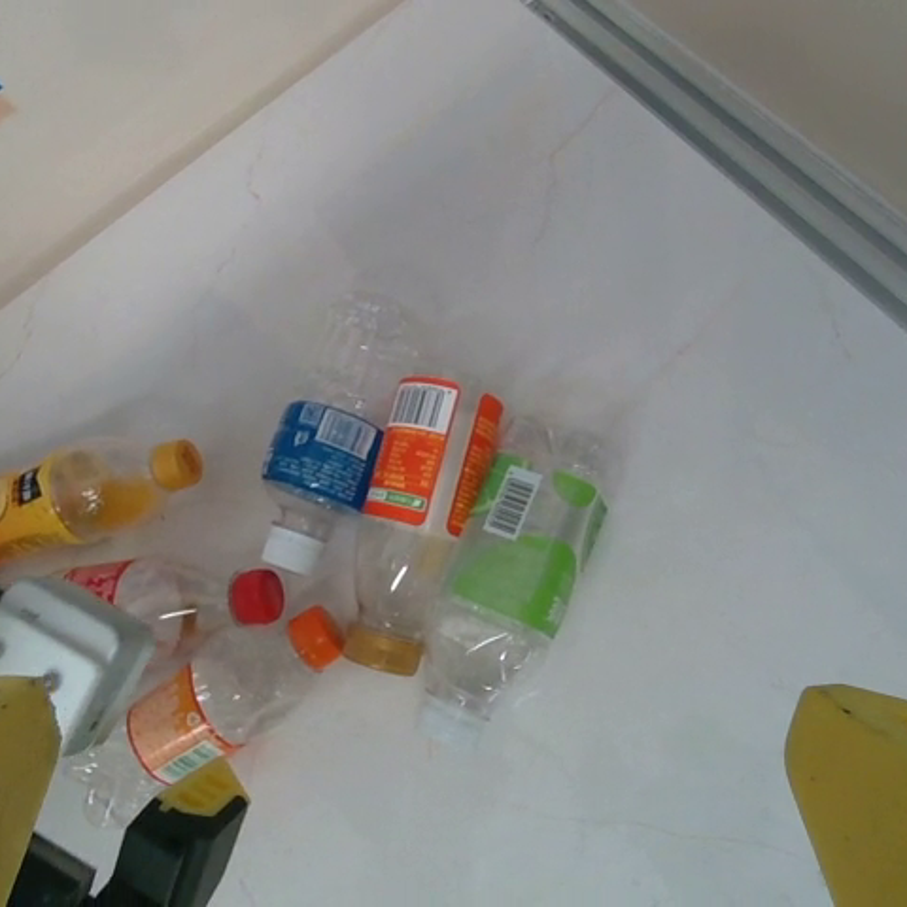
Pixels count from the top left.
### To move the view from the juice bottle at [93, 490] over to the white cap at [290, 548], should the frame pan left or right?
right

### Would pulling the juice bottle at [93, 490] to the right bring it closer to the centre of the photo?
yes

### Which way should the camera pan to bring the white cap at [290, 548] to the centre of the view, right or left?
left

